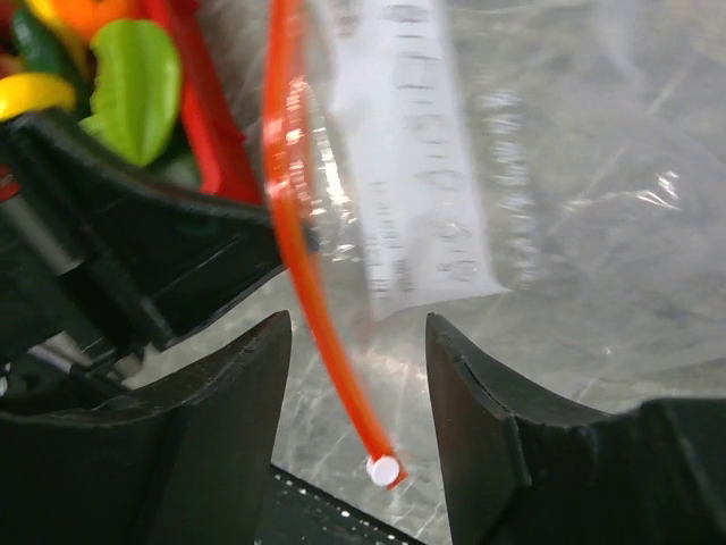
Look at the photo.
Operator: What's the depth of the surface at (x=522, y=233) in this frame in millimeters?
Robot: 299
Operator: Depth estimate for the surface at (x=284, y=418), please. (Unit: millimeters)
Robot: 362
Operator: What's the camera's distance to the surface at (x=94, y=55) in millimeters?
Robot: 397
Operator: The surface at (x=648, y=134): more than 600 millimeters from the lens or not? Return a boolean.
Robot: false
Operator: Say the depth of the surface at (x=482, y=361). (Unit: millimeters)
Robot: 103
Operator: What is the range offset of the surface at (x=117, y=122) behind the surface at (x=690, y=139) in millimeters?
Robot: 42
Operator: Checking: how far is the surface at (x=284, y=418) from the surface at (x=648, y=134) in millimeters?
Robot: 329
